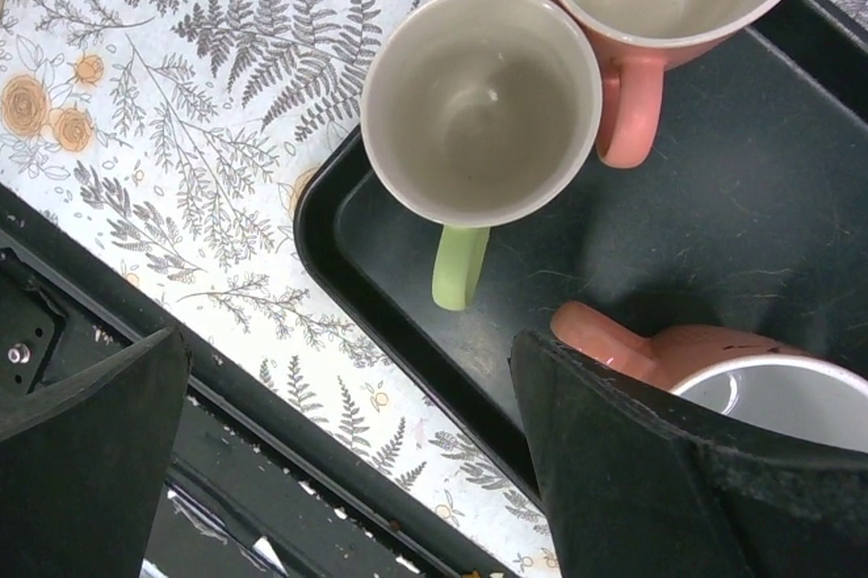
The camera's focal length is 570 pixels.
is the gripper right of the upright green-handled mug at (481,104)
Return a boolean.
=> false
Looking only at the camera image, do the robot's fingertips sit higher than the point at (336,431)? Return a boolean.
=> true
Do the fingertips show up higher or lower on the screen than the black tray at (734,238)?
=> lower
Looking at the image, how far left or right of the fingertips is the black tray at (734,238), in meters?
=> right 0.182 m
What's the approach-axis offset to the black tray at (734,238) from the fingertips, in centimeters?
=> 10.0 cm
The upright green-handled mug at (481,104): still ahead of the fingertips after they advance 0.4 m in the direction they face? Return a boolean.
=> false
